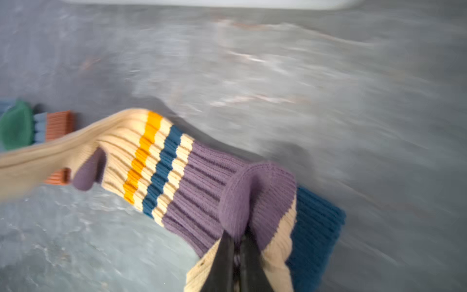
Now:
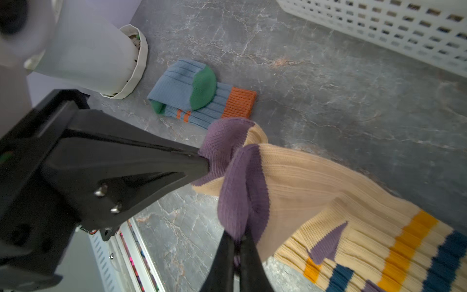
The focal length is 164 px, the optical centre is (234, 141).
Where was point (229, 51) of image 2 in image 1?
[44, 73]
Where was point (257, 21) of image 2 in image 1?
[60, 26]
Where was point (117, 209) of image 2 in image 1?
moved
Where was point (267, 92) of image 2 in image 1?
[83, 106]
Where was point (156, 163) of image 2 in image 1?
moved
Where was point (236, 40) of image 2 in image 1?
[47, 55]
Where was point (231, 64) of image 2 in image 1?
[48, 87]
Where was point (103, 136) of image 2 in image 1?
moved
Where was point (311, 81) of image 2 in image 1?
[116, 75]
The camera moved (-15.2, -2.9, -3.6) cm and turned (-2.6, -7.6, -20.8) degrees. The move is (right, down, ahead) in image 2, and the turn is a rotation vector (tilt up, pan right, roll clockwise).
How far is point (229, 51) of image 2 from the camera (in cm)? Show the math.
Same point in image 1: (44, 73)
Lens distortion: small, but non-square pixels can throw off triangulation
Depth by eye ≈ 25.7 cm
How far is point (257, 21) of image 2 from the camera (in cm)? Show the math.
Same point in image 1: (60, 26)
Lens distortion: small, but non-square pixels can throw off triangulation
Depth by eye ≈ 24.2 cm
